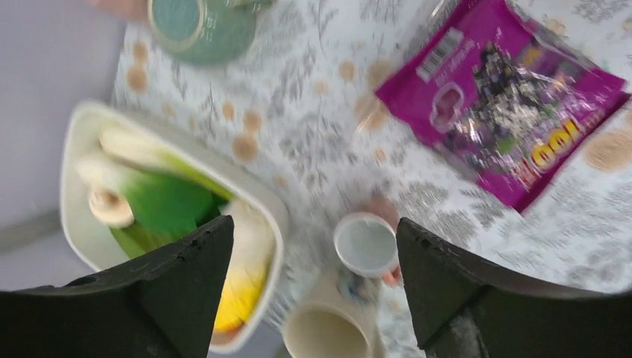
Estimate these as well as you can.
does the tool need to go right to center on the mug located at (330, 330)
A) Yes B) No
A
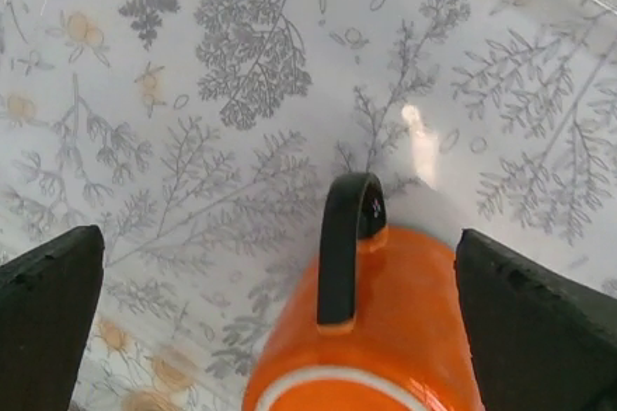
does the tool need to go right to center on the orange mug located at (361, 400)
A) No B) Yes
B
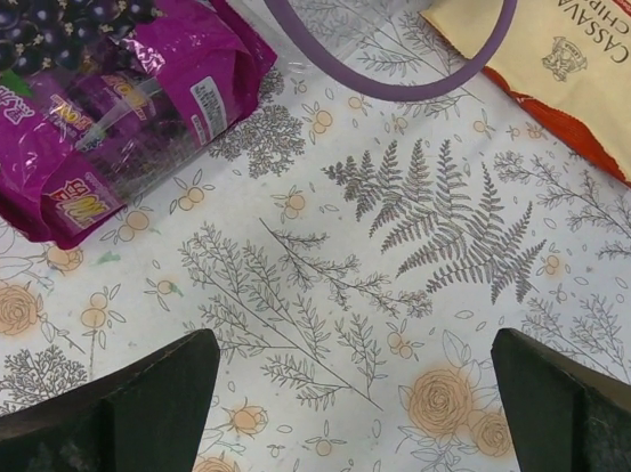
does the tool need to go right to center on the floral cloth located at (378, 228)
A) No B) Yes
B
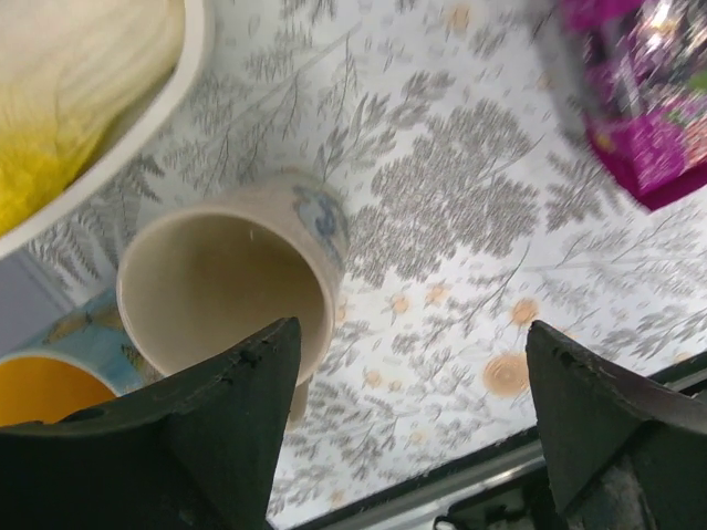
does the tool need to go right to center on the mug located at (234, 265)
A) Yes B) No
B
